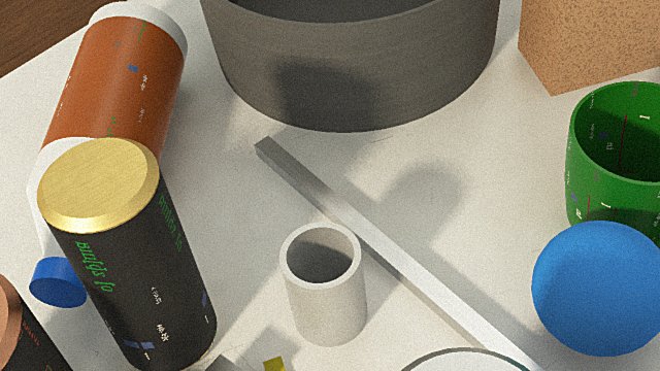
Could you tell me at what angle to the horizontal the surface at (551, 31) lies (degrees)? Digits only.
90
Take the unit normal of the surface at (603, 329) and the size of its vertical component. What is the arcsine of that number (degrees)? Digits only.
23
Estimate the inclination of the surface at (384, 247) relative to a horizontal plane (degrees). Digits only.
1
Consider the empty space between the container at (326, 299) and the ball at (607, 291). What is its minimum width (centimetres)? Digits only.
8.4
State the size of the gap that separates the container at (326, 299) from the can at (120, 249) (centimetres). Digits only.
4.1
